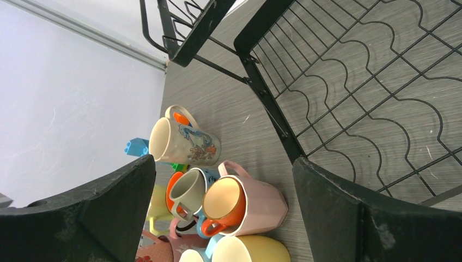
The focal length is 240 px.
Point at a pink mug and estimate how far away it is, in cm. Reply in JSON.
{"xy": [267, 208], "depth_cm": 33.6}
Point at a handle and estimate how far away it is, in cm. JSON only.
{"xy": [228, 164], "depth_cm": 39.3}
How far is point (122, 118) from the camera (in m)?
0.836
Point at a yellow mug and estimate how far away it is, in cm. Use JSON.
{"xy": [244, 248], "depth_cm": 30.5}
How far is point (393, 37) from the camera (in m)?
0.307
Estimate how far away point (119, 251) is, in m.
0.100
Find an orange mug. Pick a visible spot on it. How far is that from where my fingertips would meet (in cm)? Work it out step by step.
Where the fingertips would meet: pixel (223, 162), depth ≈ 14.9 cm
Orange mug: pixel (223, 203), depth ≈ 32.2 cm
Forward = object depth − fingertip depth = 32.2 − 14.9 = 17.3 cm
Right of the fingertips ≈ -0.3 cm
Down from the fingertips ≈ 7.7 cm
Distance = √(forward² + right² + down²) = √(17.3² + (-0.3)² + 7.7²) = 18.9 cm
